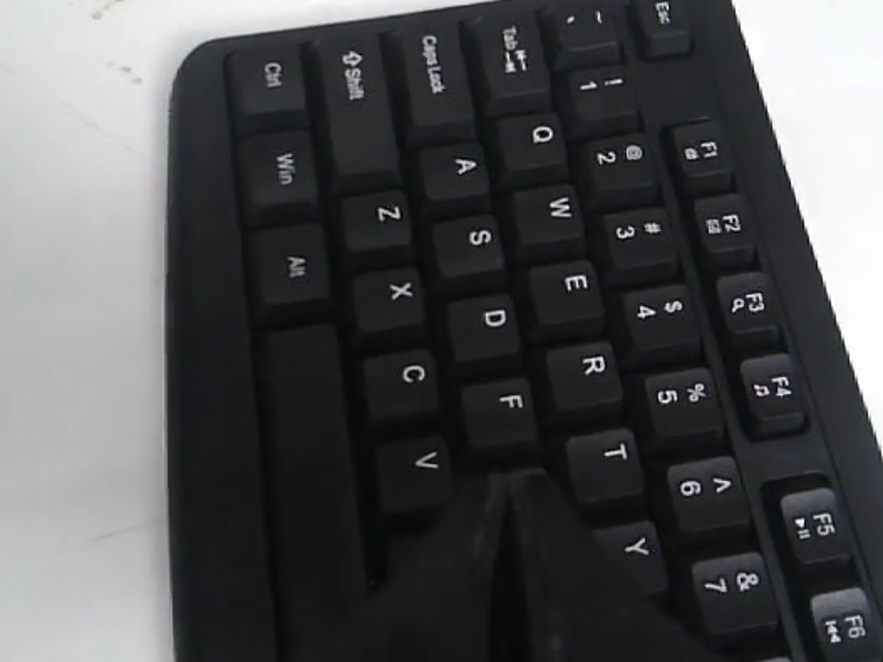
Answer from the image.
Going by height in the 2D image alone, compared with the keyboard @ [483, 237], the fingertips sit lower.
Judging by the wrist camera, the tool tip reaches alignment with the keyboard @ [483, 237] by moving up.
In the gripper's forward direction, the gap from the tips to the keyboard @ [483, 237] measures 7.9 cm.
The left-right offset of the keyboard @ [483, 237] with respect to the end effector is 0.3 cm to the left.
